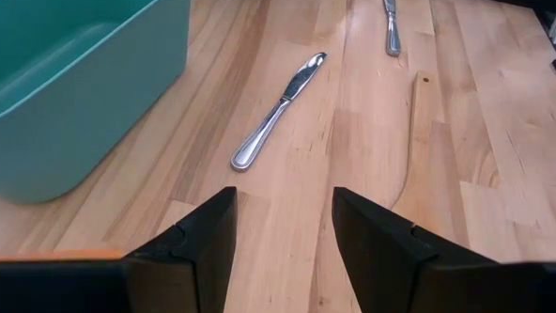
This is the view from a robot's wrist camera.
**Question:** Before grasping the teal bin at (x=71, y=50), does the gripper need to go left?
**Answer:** Yes

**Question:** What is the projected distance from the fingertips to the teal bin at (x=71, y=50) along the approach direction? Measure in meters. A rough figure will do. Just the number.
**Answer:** 0.28

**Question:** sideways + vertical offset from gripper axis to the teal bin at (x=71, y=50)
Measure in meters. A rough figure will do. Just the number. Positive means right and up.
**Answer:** -0.23, 0.05

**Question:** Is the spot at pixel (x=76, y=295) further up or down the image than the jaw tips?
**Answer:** Down

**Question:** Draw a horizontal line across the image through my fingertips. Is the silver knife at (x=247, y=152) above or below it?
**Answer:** Above

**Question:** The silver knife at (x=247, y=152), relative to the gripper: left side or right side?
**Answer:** left

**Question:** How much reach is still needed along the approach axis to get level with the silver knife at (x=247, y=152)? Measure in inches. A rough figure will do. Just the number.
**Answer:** 7

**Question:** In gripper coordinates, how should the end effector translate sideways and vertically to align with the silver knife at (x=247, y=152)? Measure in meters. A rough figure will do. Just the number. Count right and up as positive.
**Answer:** -0.02, -0.05

